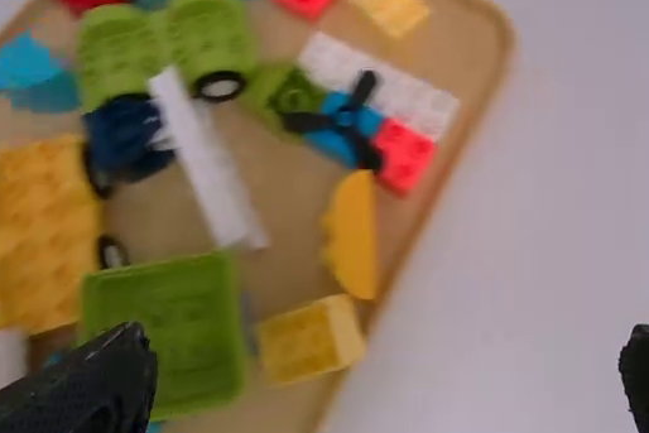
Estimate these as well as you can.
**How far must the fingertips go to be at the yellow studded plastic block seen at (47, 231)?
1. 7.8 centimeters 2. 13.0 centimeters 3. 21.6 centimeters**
3

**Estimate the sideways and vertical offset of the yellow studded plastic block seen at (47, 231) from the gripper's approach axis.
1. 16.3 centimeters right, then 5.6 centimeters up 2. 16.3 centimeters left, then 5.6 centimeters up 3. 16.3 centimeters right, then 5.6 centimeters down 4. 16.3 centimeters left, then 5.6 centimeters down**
4

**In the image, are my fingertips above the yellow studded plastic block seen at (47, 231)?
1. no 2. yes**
1

